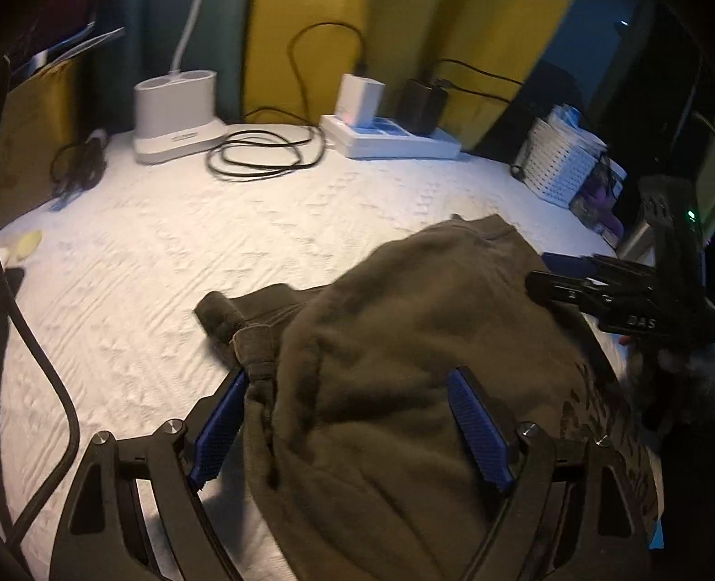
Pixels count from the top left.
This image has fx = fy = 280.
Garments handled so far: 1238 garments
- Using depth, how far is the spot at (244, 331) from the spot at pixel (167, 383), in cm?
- roughly 4.8 centimetres
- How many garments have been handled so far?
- 1238 garments
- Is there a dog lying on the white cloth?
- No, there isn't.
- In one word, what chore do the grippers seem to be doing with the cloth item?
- Folding
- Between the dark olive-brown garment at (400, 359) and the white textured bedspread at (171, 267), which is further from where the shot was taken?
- the white textured bedspread
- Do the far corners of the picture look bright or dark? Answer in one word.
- Dark
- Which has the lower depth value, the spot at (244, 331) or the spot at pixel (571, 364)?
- the spot at (244, 331)
